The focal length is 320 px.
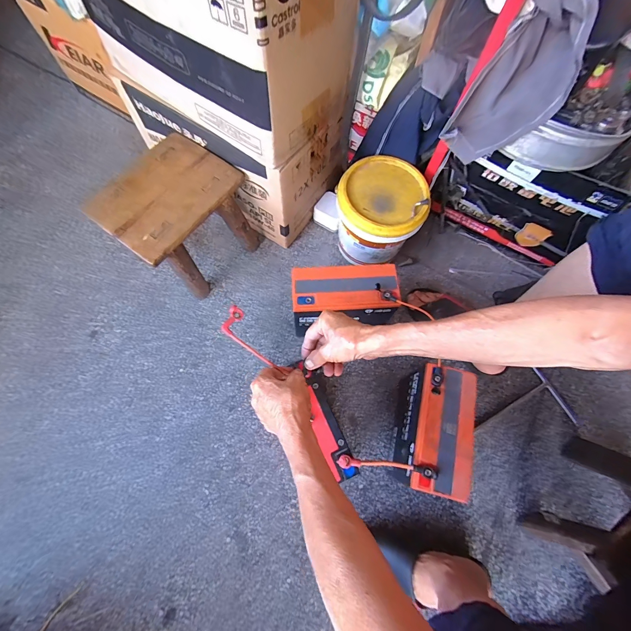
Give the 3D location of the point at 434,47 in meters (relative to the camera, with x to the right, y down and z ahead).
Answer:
(0.185, -0.416, 0.491)

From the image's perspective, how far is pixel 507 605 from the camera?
537mm

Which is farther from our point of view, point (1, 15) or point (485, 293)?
point (1, 15)

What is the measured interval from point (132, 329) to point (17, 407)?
0.245m

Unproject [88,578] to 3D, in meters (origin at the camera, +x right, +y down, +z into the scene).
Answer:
(-0.374, 0.432, 0.520)

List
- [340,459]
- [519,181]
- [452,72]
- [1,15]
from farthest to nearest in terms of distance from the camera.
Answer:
[1,15]
[519,181]
[452,72]
[340,459]

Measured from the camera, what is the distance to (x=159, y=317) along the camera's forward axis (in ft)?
2.233

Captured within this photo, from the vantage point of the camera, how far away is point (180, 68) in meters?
0.458

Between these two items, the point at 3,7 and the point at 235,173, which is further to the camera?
the point at 3,7

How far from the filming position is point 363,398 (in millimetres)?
639

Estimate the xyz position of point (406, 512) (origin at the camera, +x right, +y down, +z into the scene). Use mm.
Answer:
(165, 357, 573)

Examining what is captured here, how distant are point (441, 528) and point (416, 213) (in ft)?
1.872

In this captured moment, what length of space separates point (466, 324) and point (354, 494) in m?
0.413

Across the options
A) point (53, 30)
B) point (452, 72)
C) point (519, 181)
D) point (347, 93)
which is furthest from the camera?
point (53, 30)

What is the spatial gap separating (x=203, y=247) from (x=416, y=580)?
742 millimetres

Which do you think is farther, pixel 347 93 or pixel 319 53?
pixel 347 93

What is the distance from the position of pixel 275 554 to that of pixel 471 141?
0.781m

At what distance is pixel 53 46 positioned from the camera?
2.568 feet

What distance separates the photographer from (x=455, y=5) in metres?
0.443

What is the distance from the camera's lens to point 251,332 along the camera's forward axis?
67.3 centimetres

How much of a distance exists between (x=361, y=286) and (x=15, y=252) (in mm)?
794

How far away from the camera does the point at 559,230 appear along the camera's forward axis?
0.672m

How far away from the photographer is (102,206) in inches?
21.24
